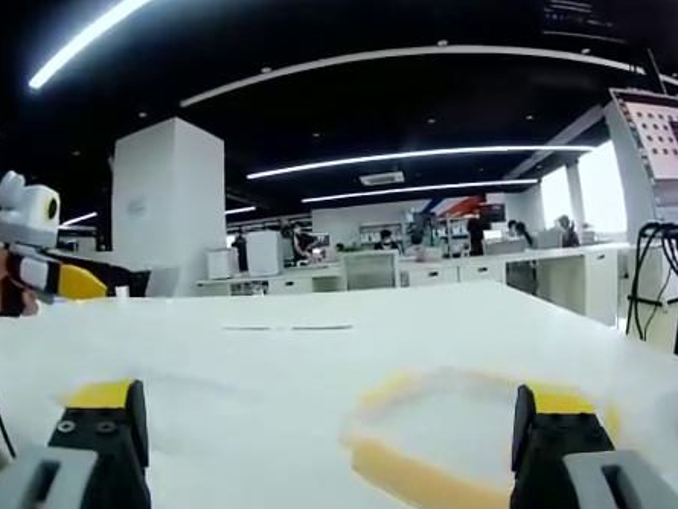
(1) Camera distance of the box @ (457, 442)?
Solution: About 20.0 centimeters.
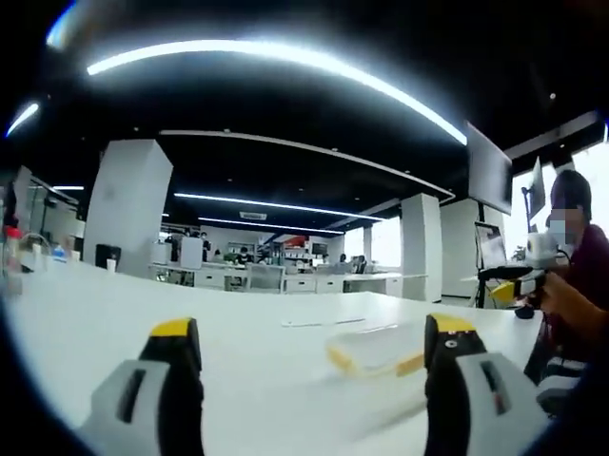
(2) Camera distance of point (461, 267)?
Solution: About 381.8 centimeters.
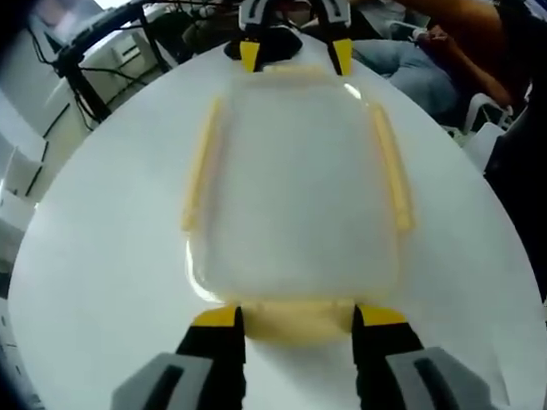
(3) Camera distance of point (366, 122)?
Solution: About 16.5 centimeters.
